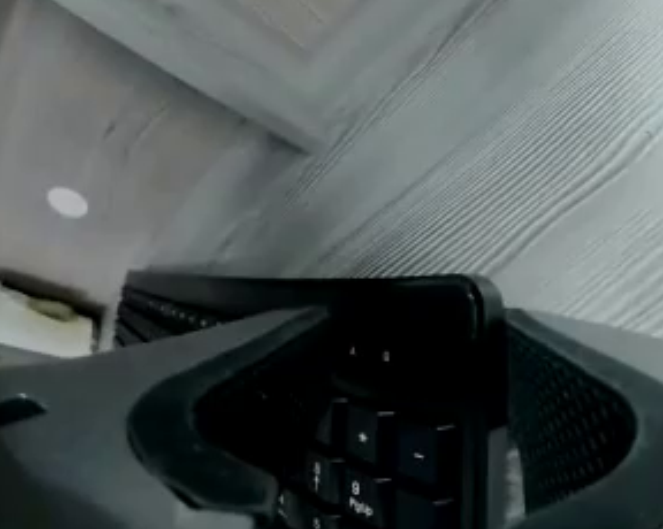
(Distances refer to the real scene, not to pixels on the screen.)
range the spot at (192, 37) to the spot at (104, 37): 14.8 cm.
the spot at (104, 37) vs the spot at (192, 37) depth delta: 7.3 cm.
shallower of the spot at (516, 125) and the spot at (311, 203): The spot at (516, 125).
